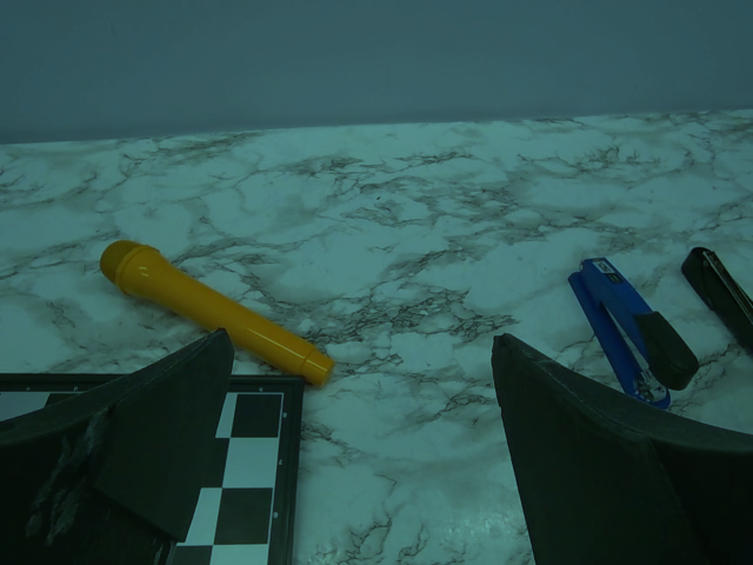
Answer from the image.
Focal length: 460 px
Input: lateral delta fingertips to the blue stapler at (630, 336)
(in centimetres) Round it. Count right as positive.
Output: +22
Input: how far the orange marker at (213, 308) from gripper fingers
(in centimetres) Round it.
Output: 28
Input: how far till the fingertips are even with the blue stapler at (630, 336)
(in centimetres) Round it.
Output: 14
